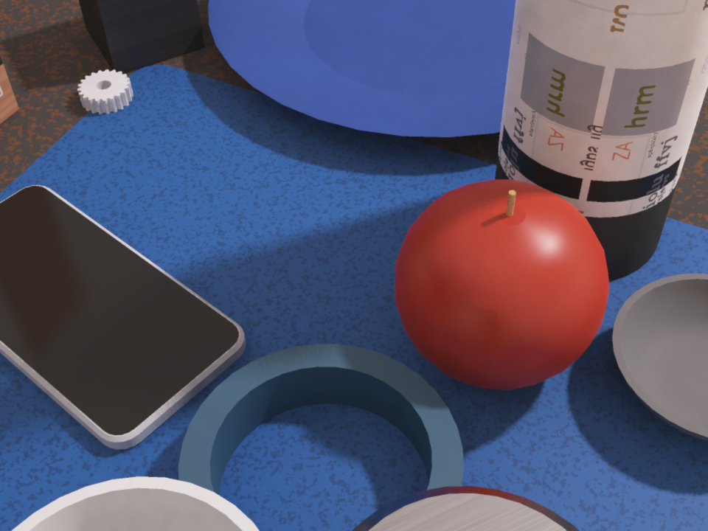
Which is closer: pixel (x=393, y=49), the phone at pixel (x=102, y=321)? the phone at pixel (x=102, y=321)
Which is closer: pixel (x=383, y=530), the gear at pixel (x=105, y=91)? pixel (x=383, y=530)
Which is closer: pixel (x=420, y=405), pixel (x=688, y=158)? pixel (x=420, y=405)
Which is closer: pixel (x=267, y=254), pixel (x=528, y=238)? pixel (x=528, y=238)
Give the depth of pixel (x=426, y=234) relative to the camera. about 33.8cm
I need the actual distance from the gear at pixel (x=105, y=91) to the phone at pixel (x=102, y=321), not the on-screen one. about 15.6cm
